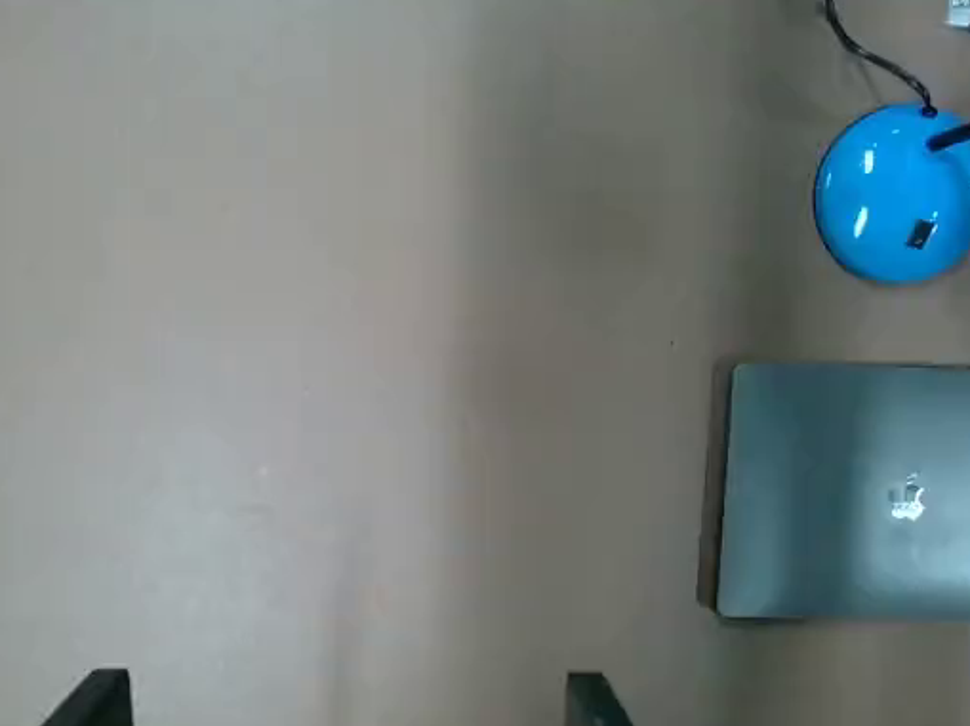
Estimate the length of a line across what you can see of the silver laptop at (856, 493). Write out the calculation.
Actual size: about 21.0 cm
Edge pixels: (856, 615), (858, 366)
Apparent size = sqrt((858 - 856)^2 + (615 - 366)^2) = 249 px
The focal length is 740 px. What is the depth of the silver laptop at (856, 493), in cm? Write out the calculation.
Distance = focal length * actual size / apparent size = 740 * 21.0 / 249 = 62.4 cm
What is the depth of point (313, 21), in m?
0.571
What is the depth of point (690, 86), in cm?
58.5
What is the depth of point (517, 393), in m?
0.604
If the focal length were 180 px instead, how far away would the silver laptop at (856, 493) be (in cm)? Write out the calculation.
Distance = focal length * actual size / apparent size = 180 * 21.0 / 249 = 15.2 cm
